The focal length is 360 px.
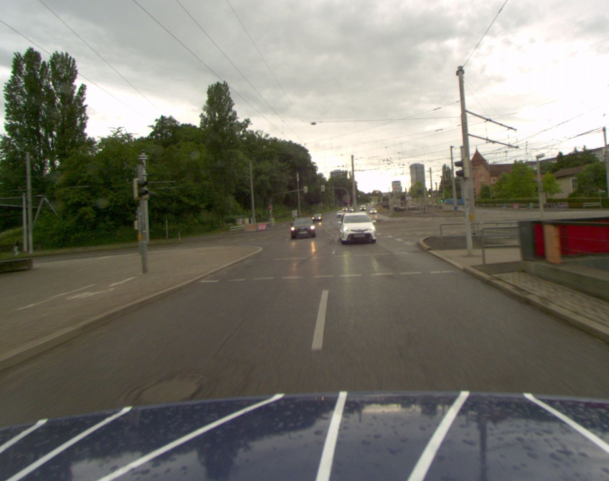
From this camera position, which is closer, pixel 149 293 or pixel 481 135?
pixel 149 293

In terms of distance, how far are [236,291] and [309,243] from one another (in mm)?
12332

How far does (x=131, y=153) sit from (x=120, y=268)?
36.7 metres

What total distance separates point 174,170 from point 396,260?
48.5 meters

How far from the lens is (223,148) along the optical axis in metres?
51.4

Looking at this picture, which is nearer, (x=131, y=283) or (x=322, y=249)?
(x=131, y=283)

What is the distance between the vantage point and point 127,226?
157ft

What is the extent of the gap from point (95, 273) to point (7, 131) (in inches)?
2298

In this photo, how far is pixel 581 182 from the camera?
218 ft

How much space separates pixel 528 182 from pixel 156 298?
80702 mm

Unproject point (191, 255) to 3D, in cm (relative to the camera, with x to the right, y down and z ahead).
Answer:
(-513, 64, 1766)

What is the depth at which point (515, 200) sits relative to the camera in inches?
2472

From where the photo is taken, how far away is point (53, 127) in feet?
195

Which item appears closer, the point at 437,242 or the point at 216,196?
the point at 437,242

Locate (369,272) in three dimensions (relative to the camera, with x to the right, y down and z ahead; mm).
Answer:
(1676, 806, 9063)

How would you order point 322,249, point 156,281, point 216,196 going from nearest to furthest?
point 156,281, point 322,249, point 216,196

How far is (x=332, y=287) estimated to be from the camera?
785 cm

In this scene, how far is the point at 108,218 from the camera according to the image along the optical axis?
4631cm

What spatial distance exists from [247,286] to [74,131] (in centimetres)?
6718

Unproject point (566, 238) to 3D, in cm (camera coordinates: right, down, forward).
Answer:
(488, -3, 622)

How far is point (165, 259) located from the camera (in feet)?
56.0

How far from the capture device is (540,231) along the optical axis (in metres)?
6.21

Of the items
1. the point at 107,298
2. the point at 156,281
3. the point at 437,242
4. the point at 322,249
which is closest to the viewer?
the point at 107,298
